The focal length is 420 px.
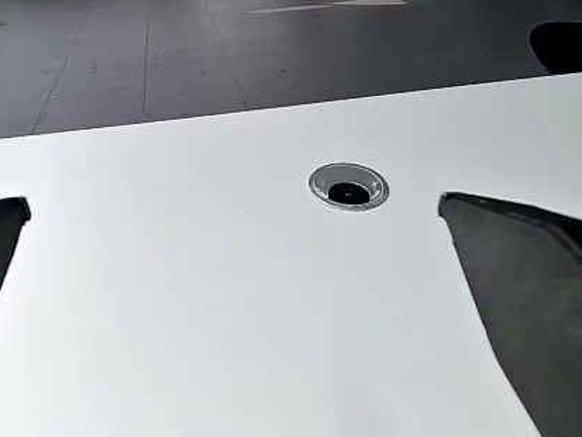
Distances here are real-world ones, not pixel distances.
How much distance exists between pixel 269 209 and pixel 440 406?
7.09 inches

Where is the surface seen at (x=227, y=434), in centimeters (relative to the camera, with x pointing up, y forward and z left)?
(-10.1, 20.3, 3.0)

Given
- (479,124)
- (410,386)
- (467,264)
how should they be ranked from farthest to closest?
(479,124) → (410,386) → (467,264)

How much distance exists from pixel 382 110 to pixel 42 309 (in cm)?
36.9

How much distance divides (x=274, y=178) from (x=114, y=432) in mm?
227

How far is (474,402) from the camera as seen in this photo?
21.5cm

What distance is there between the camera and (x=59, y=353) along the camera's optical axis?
0.234 meters

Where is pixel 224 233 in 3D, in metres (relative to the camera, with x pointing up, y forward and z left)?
(-0.011, 0.314, 0.049)

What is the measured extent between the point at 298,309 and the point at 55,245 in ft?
0.600

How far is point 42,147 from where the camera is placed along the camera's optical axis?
1.324 feet

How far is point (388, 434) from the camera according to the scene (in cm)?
20.3

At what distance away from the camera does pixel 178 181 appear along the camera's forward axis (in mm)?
365

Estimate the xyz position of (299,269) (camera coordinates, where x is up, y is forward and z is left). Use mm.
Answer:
(-34, 284, -5)

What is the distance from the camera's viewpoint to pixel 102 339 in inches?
9.54

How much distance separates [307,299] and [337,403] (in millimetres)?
66

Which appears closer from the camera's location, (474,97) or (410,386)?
(410,386)

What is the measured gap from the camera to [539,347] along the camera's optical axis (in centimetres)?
6.9

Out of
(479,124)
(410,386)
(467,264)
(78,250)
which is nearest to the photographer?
(467,264)

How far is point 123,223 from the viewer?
322 millimetres

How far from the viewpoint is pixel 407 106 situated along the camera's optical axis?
47.3 cm

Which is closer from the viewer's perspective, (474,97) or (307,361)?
(307,361)

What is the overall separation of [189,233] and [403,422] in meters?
0.187

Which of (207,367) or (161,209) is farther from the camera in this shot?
(161,209)
